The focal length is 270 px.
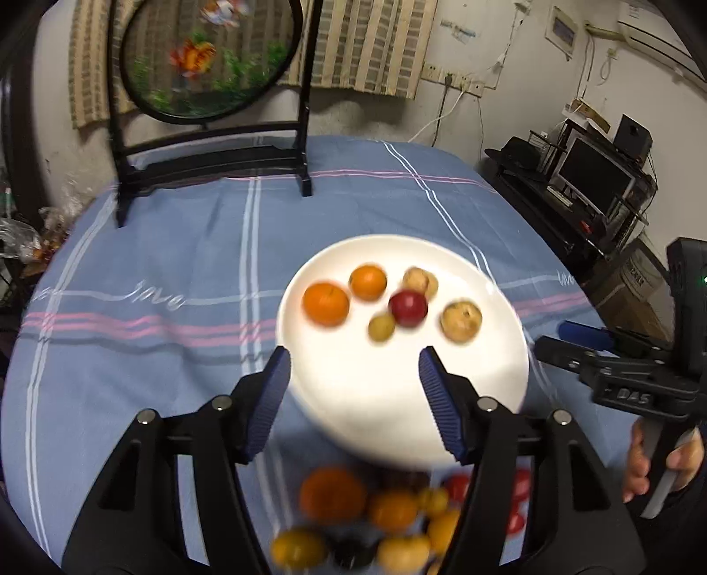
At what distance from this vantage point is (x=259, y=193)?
42.1cm

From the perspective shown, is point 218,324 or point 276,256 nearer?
point 218,324

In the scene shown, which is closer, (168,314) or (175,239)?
(168,314)

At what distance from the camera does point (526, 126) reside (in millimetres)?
1089

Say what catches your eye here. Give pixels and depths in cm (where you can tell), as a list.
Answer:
- larger (461,321): 25.5 cm
- white plate (380,398): 22.0 cm
- monitor (592,177)
- small yellow-green fruit (381,326): 24.7 cm
- red fruit (408,308): 25.3 cm
- black stand (212,58)

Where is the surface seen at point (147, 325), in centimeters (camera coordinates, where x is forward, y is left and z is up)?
(21.5, 20.8, -4.6)

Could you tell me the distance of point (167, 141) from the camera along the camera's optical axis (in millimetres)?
330

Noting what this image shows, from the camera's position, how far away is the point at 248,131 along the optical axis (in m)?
0.377

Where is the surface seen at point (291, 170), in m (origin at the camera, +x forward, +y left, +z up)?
(0.487, 0.119, 0.214)

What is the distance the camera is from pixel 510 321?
27.0 centimetres

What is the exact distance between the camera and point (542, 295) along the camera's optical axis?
0.334 metres

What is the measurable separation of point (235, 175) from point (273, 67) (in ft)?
0.694

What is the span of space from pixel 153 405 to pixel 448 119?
136.9 cm

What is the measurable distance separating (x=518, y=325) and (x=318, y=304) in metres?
0.220

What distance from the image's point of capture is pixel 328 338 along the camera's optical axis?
0.828 feet

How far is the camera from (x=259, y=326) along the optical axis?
252 millimetres

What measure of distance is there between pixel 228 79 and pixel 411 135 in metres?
0.964

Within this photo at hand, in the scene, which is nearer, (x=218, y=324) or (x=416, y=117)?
(x=218, y=324)
